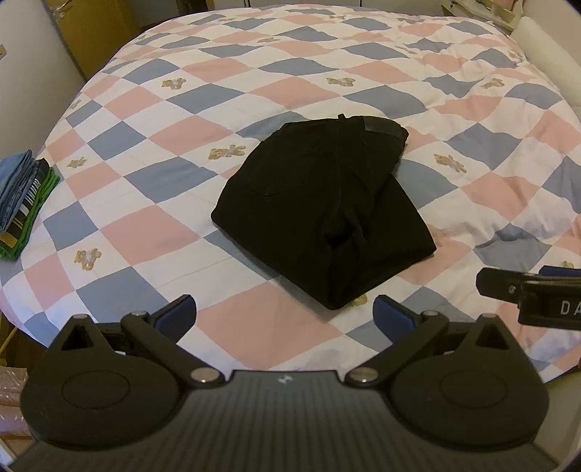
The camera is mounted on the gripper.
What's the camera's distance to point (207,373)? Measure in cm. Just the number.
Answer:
6.2
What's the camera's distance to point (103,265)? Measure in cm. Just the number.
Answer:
40.6
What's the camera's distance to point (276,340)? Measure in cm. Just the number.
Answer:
35.4
